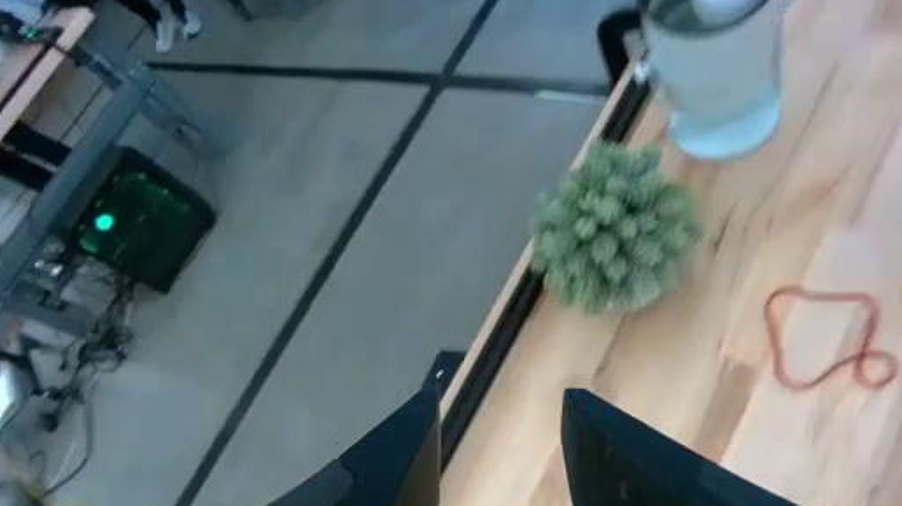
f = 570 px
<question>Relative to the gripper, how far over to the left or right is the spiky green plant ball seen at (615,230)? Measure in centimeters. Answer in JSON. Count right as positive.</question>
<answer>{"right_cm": 11.8}</answer>
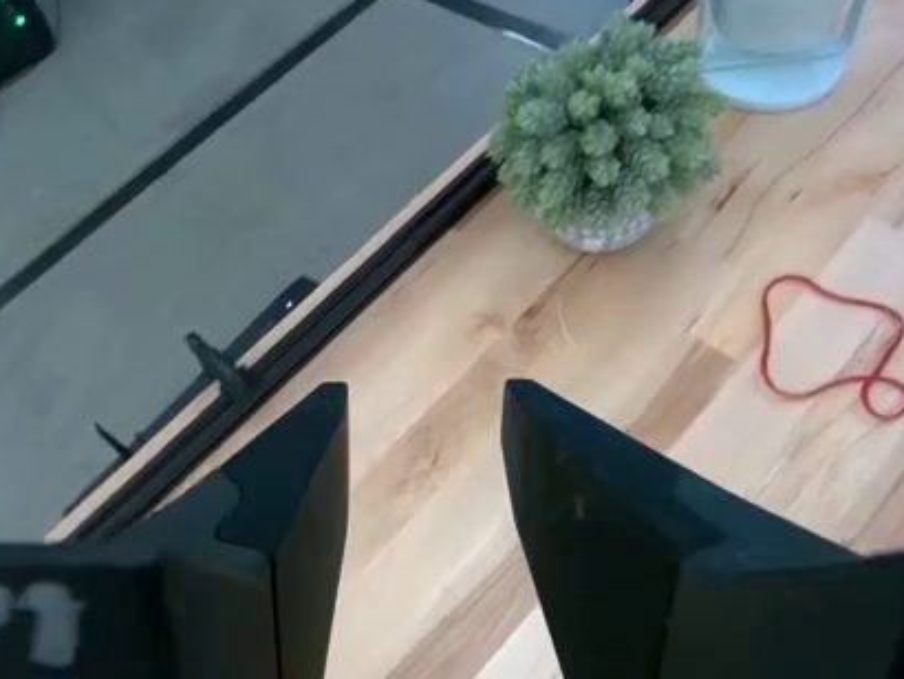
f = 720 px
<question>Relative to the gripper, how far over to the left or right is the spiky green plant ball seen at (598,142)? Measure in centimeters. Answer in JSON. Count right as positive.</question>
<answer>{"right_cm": 12.5}</answer>
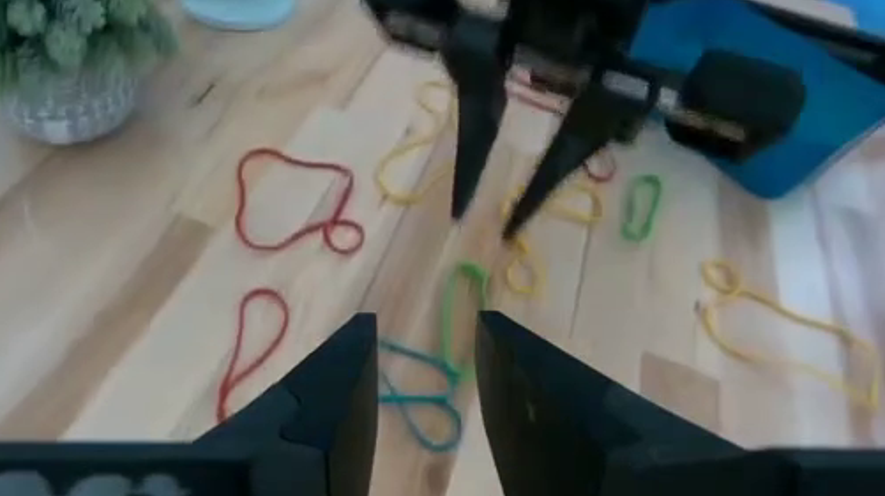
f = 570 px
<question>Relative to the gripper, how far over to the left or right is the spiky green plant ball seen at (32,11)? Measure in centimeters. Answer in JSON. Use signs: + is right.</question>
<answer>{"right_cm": -19.1}</answer>
